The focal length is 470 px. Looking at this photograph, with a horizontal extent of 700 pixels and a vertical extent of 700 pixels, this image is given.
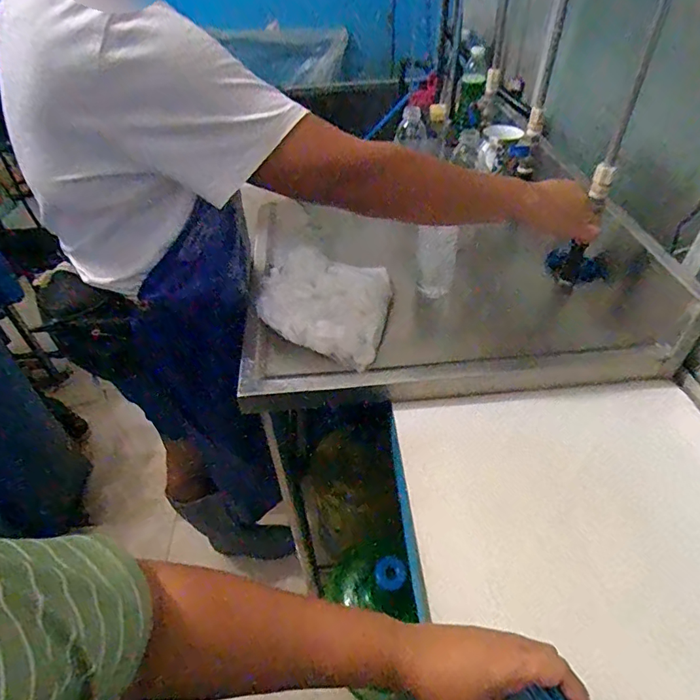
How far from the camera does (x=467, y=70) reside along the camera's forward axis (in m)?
1.132

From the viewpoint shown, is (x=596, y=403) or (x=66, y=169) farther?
(x=596, y=403)

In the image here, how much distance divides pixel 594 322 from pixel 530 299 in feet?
0.388

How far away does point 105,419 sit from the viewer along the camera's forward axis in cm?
165.6

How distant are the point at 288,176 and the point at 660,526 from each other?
0.622 m

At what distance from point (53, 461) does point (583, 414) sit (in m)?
1.705

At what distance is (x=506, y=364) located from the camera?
25.54 inches

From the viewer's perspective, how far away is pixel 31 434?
1.644 m

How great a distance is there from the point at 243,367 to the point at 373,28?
4.493 feet

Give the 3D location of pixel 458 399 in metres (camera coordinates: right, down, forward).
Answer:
(0.156, 0.071, 0.665)

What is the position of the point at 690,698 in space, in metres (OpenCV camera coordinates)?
(0.356, 0.364, 0.487)

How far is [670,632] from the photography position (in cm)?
52.9

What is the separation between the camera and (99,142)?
507 mm

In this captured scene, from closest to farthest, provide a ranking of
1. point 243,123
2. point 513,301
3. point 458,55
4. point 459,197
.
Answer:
point 243,123 → point 459,197 → point 513,301 → point 458,55

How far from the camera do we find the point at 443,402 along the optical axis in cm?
66.3

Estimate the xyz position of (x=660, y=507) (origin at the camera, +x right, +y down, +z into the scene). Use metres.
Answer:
(0.388, 0.198, 0.582)

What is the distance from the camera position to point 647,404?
63.6cm

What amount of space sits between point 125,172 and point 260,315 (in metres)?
0.257

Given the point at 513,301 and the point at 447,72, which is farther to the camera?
the point at 447,72

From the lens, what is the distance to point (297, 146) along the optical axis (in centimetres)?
51.4

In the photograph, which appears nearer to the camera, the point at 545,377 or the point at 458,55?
the point at 545,377

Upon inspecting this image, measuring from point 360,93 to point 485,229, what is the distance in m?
1.103

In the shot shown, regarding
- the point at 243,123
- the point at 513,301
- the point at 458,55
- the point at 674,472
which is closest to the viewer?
the point at 243,123
